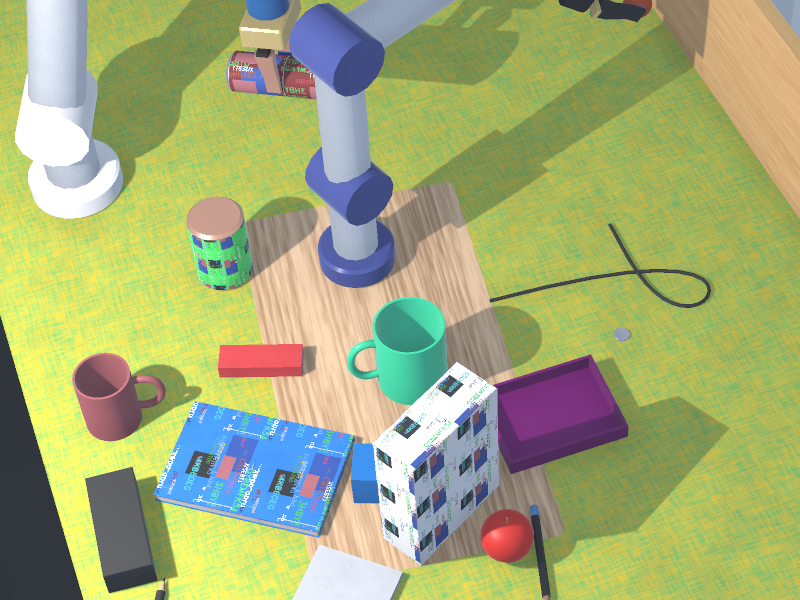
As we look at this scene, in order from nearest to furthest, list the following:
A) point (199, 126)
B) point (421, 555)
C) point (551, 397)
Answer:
point (421, 555) → point (551, 397) → point (199, 126)

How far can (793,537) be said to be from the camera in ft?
6.822

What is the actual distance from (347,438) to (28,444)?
3.187ft

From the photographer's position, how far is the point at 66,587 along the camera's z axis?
280.4 centimetres

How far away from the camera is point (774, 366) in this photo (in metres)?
2.234

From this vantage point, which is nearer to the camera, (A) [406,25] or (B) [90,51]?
(A) [406,25]

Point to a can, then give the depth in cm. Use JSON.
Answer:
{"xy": [219, 243], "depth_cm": 227.9}

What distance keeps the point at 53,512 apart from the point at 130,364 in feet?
2.268

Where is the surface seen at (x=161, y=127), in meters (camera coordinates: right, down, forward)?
(-0.340, -0.246, 2.553)

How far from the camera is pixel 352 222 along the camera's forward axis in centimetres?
224.1

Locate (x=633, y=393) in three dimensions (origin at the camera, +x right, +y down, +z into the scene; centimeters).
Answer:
(28.9, 11.6, 221.9)

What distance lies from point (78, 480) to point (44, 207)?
44.7 centimetres

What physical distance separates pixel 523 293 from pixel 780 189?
1.279 ft

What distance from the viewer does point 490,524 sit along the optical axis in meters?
2.051

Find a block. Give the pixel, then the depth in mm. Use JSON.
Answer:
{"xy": [120, 530], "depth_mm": 2087}

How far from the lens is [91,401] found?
2.151 metres

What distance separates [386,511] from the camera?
204.8cm

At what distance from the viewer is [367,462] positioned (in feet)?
6.934

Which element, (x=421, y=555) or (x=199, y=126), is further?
(x=199, y=126)
